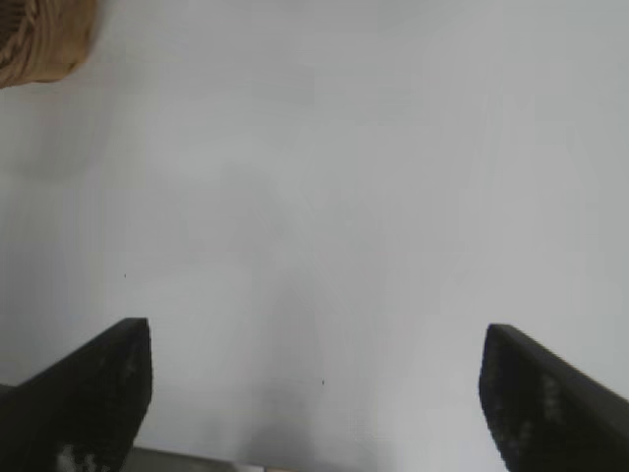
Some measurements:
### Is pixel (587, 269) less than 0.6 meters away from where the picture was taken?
yep

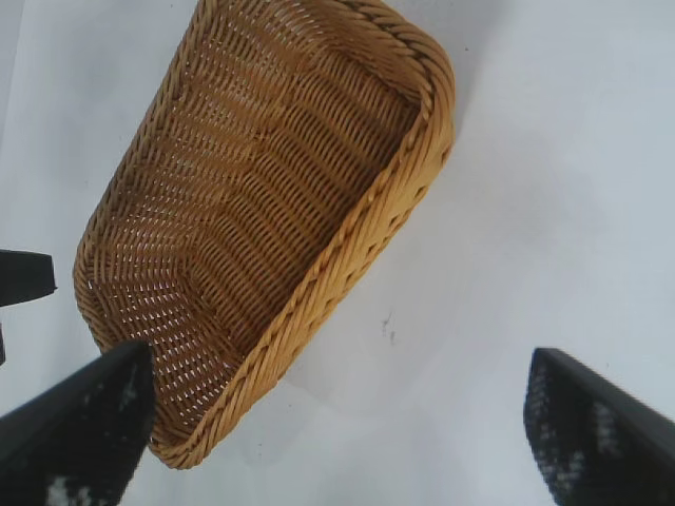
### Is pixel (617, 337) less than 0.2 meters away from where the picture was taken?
nope

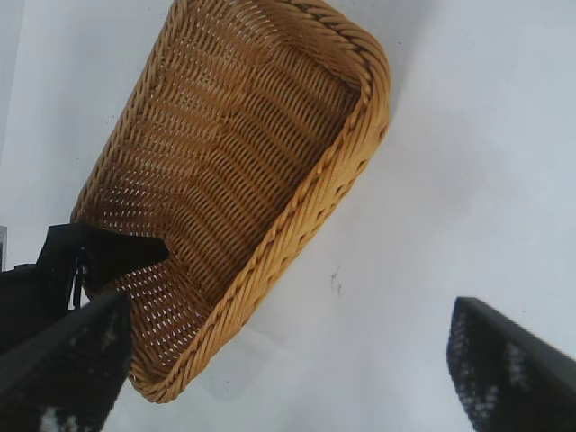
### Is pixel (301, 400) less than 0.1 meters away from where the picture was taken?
nope

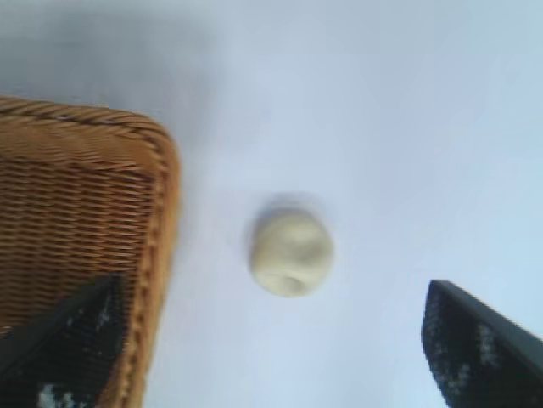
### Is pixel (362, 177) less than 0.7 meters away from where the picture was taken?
yep

